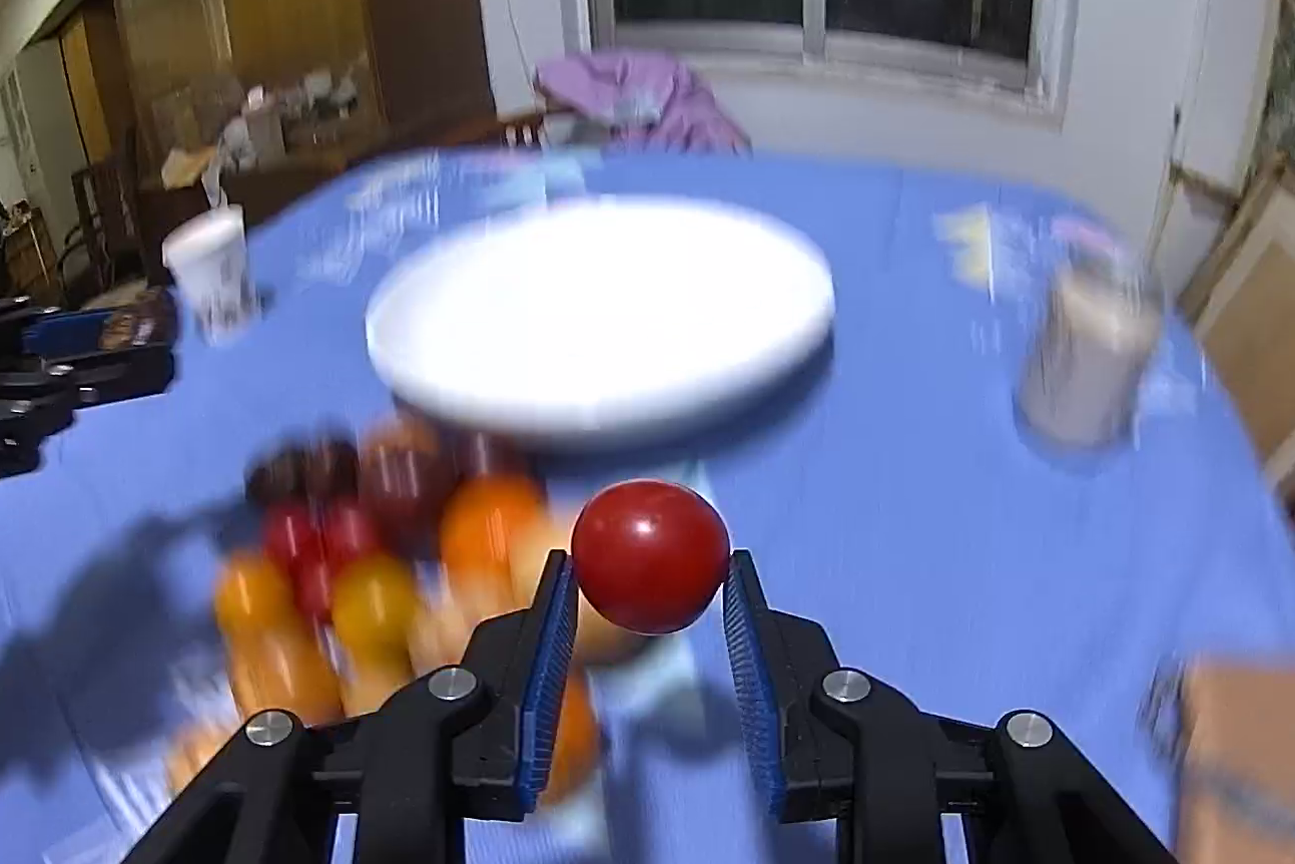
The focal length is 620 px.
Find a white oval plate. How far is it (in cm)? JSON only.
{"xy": [606, 320], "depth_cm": 35.6}
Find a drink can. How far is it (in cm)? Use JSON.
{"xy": [1090, 356], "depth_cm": 22.7}
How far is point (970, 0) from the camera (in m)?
1.03
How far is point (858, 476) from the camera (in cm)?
26.2
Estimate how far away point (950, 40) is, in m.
1.11
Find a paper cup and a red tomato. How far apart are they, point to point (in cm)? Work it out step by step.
Paper cup: pixel (205, 252), depth ≈ 34.9 cm
Red tomato: pixel (650, 550), depth ≈ 10.8 cm
Difference in the image plane ≈ 35.1 cm
Depth difference = 34.9 - 10.8 = 24.1 cm
Total distance = √(difference in the image plane² + depth difference²) = √(35.1² + 24.1²) = 42.6 cm
